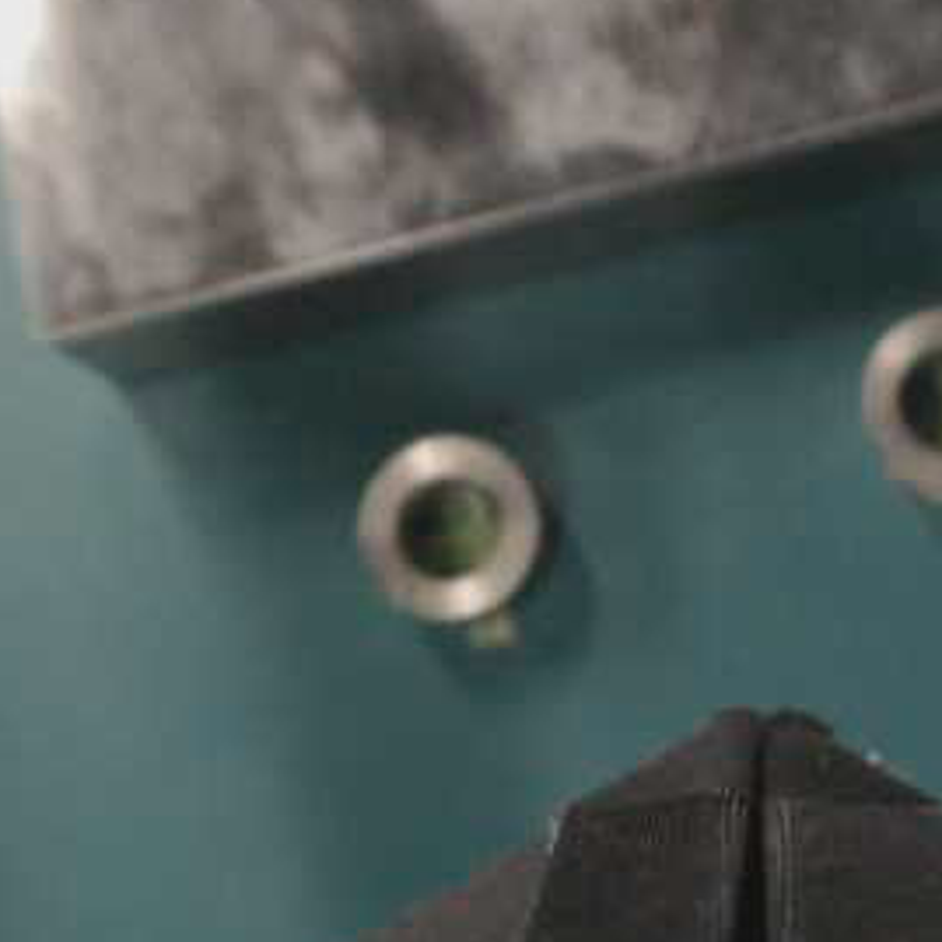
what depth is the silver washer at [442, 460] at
about 0.312 m
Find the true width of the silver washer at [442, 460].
about 0.025 m
